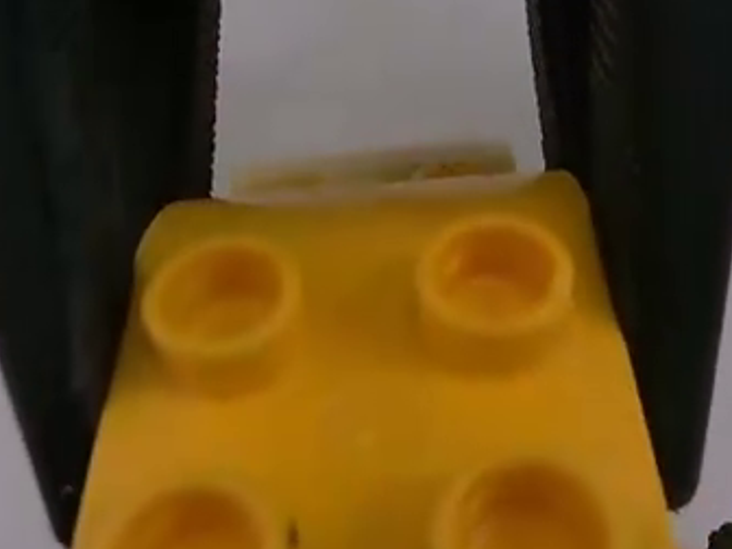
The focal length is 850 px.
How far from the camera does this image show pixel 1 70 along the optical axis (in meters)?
0.057

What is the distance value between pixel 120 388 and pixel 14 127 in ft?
0.063

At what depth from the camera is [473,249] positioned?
64 millimetres

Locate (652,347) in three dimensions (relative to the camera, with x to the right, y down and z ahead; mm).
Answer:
(22, 6, 64)

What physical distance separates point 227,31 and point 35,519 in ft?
0.360

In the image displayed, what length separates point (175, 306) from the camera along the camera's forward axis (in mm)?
64

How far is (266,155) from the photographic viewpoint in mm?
159

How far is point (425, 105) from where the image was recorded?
163 millimetres

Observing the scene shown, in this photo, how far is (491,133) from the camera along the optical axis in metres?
0.156

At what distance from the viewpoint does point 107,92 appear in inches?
2.88

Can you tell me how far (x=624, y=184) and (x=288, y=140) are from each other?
10.7 cm

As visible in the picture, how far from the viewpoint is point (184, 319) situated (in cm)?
6.4

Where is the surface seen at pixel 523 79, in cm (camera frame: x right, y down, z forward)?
(3.1, -3.8, 16.5)

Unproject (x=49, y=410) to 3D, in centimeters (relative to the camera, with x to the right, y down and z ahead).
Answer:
(-2.3, 1.0, 6.4)

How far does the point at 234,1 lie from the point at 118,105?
12.5cm

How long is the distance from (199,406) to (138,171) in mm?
28

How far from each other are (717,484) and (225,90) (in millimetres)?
117

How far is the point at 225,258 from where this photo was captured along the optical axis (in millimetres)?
66
